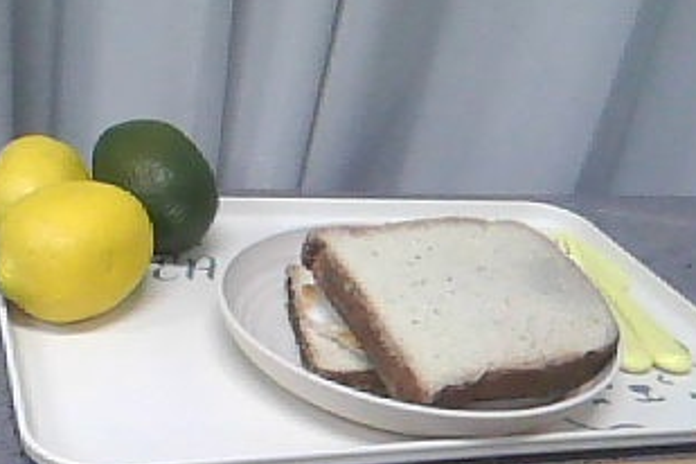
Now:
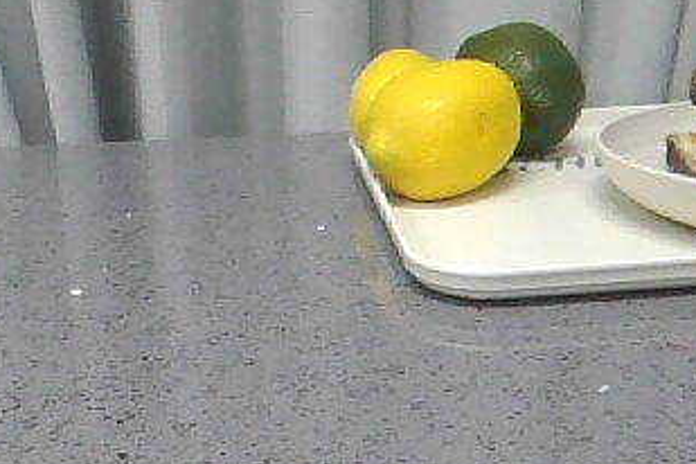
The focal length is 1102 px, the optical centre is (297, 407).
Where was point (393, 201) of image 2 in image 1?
[20, 326]
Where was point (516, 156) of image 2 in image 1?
[152, 255]
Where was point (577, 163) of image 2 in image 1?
[209, 270]
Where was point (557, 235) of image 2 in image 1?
[176, 387]
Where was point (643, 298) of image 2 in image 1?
out of view
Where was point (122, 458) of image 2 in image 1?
out of view
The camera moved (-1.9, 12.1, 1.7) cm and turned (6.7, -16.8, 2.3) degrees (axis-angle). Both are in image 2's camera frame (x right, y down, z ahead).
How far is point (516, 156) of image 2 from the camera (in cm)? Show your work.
Match in image 1: (152, 255)
Lens distortion: small
With the camera's turn undone = (152, 255) rotated by (-6.7, 16.8, -2.3) degrees = (474, 385)
Parallax in y = 385 - 156 = 229 px
Pixels from centre = 385 - 407 = -22 px
Depth = (focal length × move down - pixels from centre × move ahead) / parallax = (1102 × 12.1 - (-22) × 1.7) / 229 = (13334.2 - (-37.4)) / 229 = 13371.6 / 229 = 58.4 cm
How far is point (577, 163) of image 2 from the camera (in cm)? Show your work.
Match in image 1: (209, 270)
Lens distortion: small
With the camera's turn undone = (209, 270) rotated by (-6.7, 16.8, -2.3) degrees = (533, 396)
Parallax in y = 396 - 163 = 233 px
Pixels from centre = 396 - 407 = -11 px
Depth = (focal length × move down - pixels from centre × move ahead) / parallax = (1102 × 12.1 - (-11) × 1.7) / 233 = (13334.2 - (-18.7)) / 233 = 13352.9 / 233 = 57.3 cm
